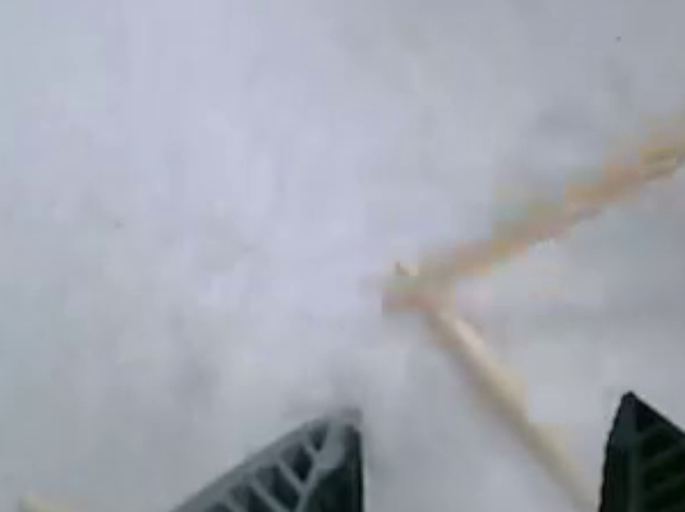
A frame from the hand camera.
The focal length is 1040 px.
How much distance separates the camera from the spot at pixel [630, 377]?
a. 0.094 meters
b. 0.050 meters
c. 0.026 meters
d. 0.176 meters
d
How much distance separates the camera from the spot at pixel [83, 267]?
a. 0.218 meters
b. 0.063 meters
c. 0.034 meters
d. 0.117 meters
a
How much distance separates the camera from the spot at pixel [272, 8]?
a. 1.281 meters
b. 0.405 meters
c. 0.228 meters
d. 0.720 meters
c
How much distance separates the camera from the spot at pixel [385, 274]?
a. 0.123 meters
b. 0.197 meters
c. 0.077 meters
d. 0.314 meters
b
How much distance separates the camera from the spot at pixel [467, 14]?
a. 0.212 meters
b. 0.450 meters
a
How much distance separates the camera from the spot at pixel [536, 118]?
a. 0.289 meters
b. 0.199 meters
b
